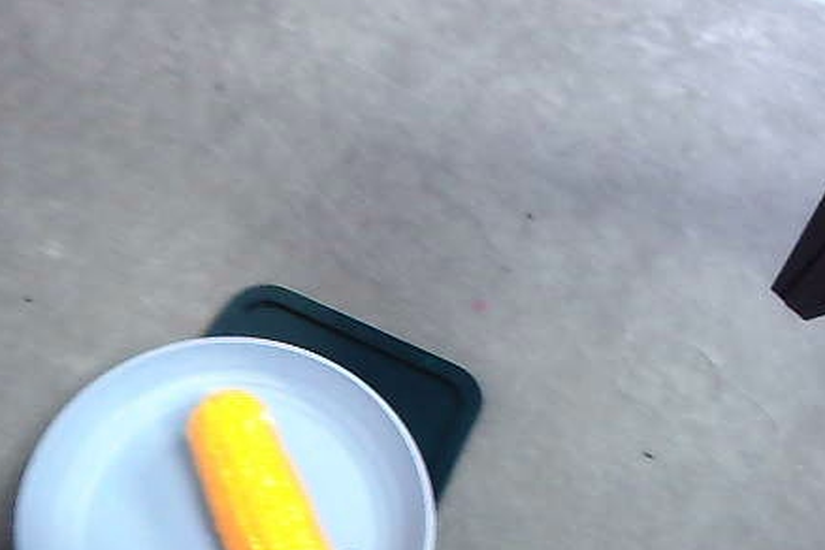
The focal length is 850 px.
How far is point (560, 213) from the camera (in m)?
0.597
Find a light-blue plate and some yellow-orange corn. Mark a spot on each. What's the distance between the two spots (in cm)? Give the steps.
Light-blue plate: pixel (104, 533), depth ≈ 44.2 cm
Yellow-orange corn: pixel (255, 517), depth ≈ 42.3 cm
Difference in the image plane ≈ 8.0 cm
Depth difference = 44.2 - 42.3 = 1.9 cm
Straight-line distance = sqrt(difference in the image plane^2 + depth difference^2) = sqrt(8.0^2 + 1.9^2) = 8.2 cm
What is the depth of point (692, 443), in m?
0.499
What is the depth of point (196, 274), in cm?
54.9
